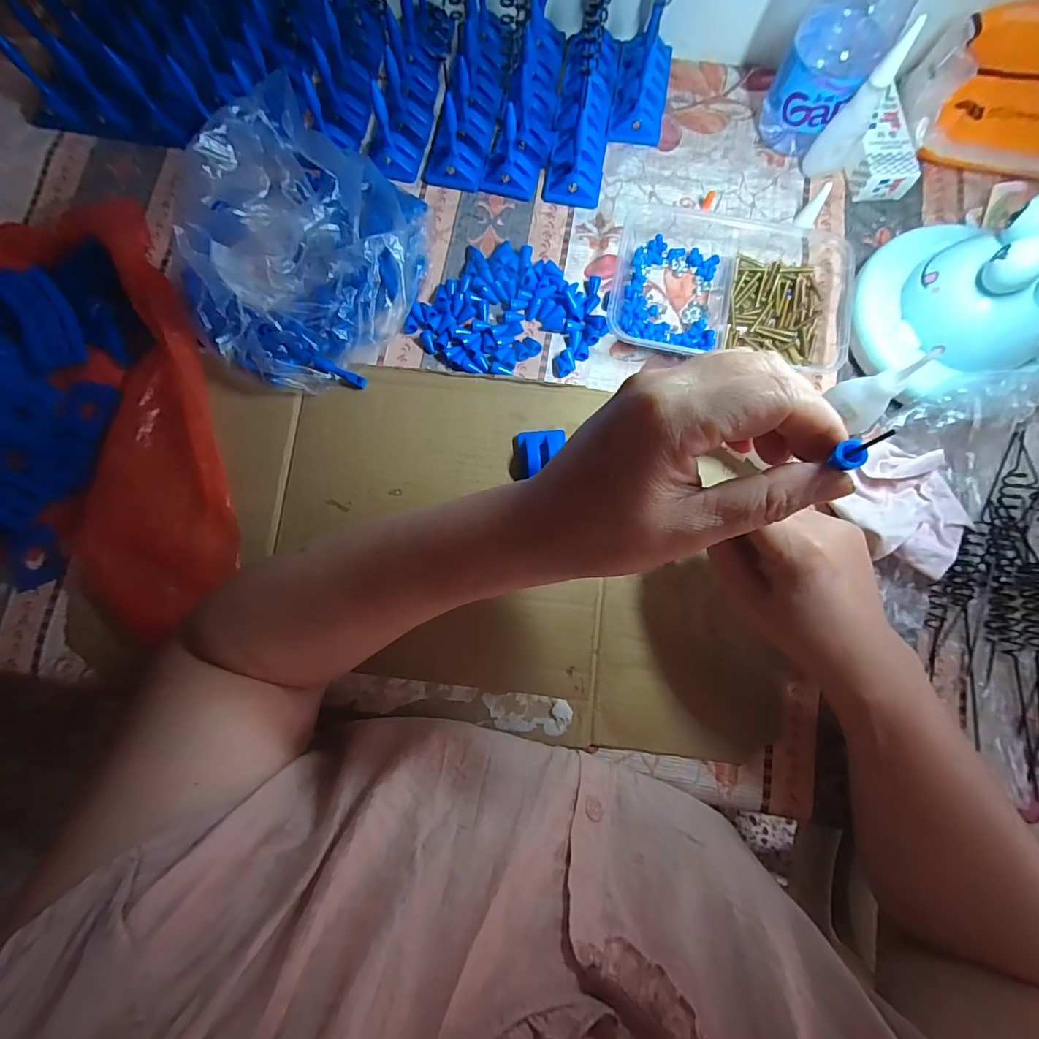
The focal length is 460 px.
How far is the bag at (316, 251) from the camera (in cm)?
32.2
